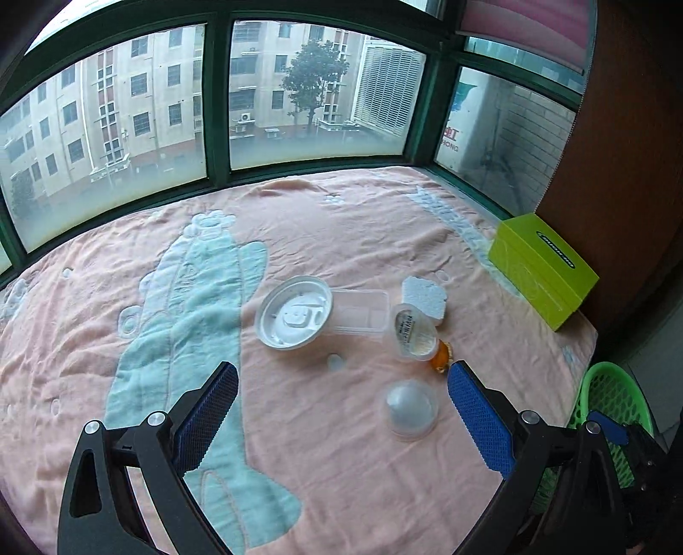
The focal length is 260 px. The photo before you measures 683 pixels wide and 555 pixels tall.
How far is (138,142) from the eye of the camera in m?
0.361

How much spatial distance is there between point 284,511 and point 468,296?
0.376 m

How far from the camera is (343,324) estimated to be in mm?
314

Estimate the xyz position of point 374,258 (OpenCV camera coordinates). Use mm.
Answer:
(52, -49, 405)

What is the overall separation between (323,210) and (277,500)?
1.531 ft

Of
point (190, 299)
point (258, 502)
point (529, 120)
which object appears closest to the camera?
point (258, 502)

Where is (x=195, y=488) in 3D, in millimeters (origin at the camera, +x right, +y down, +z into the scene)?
(-134, 182, 162)

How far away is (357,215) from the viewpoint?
1.619 feet

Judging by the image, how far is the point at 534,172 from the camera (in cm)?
86.9

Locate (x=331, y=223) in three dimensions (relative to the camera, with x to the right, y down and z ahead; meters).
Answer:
(-0.017, -0.121, 0.462)

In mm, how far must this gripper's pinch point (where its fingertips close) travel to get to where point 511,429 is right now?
88

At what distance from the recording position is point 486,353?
0.307 metres

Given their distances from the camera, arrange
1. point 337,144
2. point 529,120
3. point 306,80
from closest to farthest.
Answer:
point 306,80
point 337,144
point 529,120

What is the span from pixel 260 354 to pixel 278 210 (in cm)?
30.0

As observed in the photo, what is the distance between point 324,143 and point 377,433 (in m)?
0.672

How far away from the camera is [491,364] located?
0.966ft

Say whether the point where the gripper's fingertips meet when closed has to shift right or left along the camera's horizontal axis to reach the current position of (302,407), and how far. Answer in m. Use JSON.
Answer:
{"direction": "left", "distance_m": 0.038}

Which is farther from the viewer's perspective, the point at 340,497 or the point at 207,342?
the point at 207,342

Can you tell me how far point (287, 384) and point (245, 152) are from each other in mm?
533

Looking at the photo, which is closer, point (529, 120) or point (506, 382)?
point (506, 382)

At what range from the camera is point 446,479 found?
0.195 meters

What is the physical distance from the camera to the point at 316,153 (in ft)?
2.095

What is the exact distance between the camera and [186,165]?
467 mm

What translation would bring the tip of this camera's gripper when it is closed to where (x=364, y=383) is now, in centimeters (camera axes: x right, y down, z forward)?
(2.5, 6.3, 13.6)

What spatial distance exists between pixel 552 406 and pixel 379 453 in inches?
10.15

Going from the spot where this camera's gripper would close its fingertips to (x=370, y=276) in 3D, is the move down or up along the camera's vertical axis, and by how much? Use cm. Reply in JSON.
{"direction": "up", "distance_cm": 5.5}
